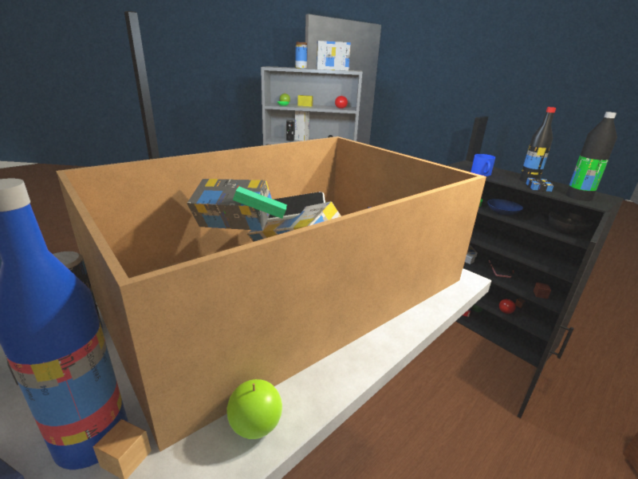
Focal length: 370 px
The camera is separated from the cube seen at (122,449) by 37.1 cm.
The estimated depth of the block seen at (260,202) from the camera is 60.1 cm.
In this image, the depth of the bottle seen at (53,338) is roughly 31.7 cm.
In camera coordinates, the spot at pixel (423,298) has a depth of 67.9 cm.
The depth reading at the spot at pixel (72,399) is 34.8 cm.
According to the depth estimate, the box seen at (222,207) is 63.3 cm from the camera.
